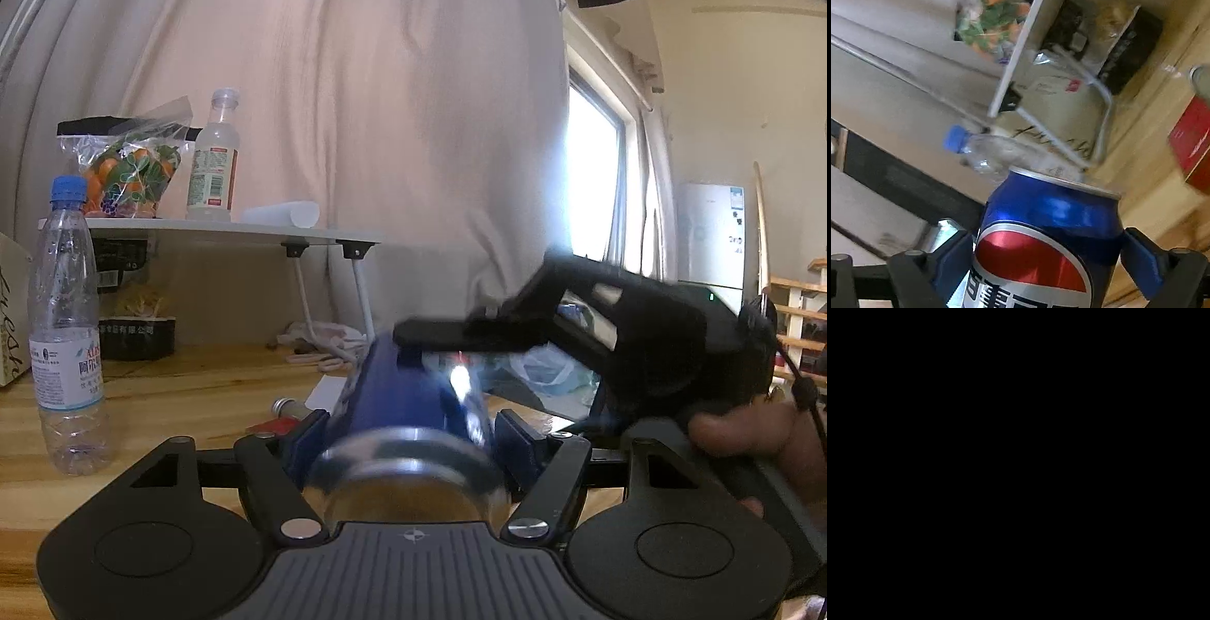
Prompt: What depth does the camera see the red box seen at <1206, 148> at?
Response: 20.9 cm

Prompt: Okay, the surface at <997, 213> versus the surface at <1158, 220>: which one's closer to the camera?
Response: The surface at <997, 213>

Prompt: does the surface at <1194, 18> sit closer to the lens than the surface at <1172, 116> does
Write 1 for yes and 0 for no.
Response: 0

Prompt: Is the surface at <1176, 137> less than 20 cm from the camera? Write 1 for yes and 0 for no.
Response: 0

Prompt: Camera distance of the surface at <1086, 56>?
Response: 67.4 cm

